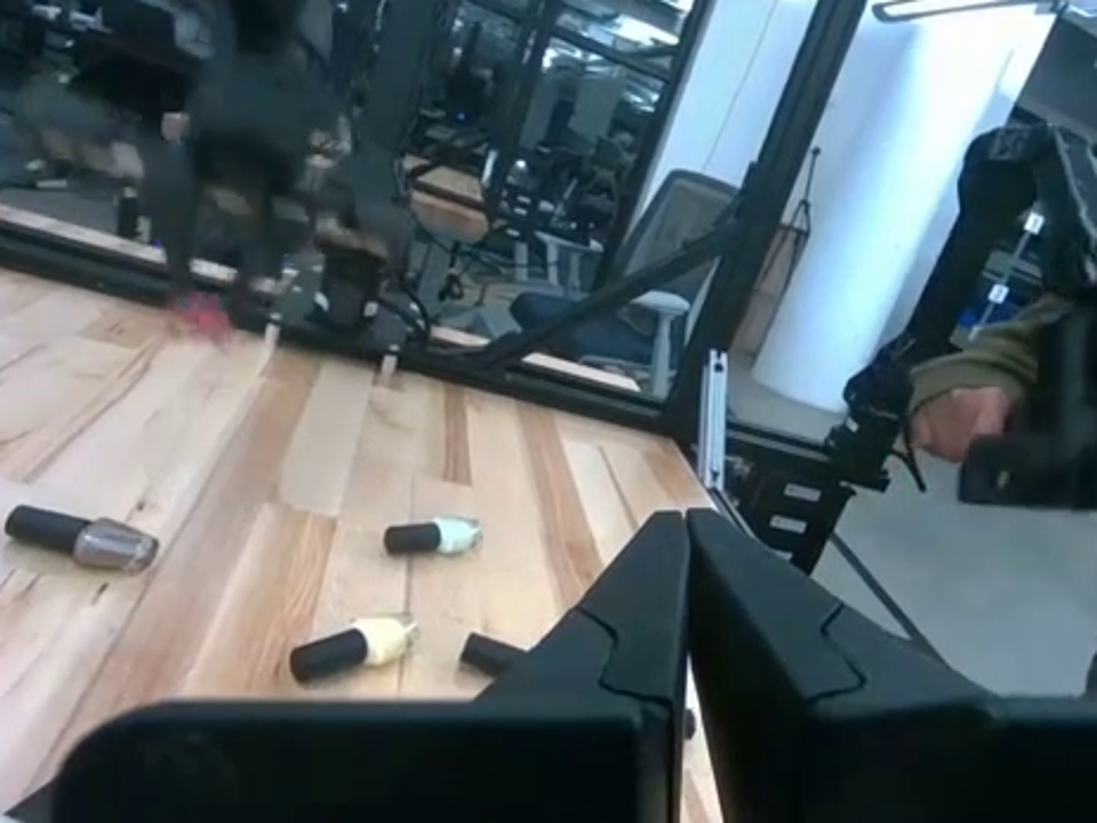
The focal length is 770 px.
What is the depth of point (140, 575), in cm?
37.2
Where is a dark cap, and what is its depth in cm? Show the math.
Location: (39, 527)
Opposite edges: (8, 520), (78, 536)
Span in the image = √((78 − 8)² + (536 − 520)²) = 72 px
Real span ≈ 3.2 cm
Distance from the camera = focal length × real span / span in the image = 770 × 3.2 / 72 = 34.2 cm
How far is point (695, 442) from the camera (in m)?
0.812
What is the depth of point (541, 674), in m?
0.062
